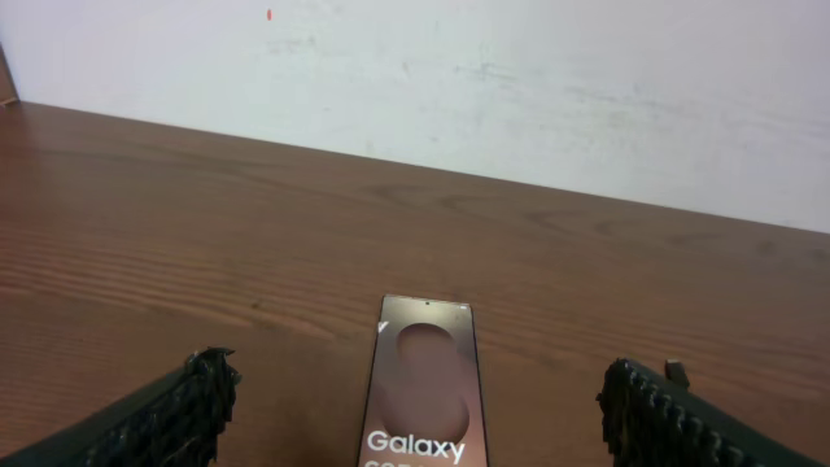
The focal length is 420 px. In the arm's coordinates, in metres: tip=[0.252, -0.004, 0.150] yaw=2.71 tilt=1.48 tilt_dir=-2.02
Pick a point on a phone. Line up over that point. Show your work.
Phone: at (424, 430)
Where the gripper would land: below the picture
Error right in the picture ≈ 0.030 m
Error up in the picture ≈ 0.094 m
Picture right, in the arm's axes = (cos(yaw), sin(yaw)) = (cos(2.71), sin(2.71)) = (-0.908, 0.418)
Picture up, in the arm's axes = (-sin(yaw), cos(yaw)) = (-0.418, -0.908)
Move = error right × picture right + error up × picture up = 0.030 × (-0.908, 0.418) + 0.094 × (-0.418, -0.908) = (-0.067, -0.073) m
Goal = tip + move = (0.252, -0.004) + (-0.067, -0.073) = (0.185, -0.077) m
Length of the move = √((-0.067)² + (-0.073)²) = 0.099 m
Lined up before moving (within 0.02 m)? 0.099 ≥ 0.02, so no
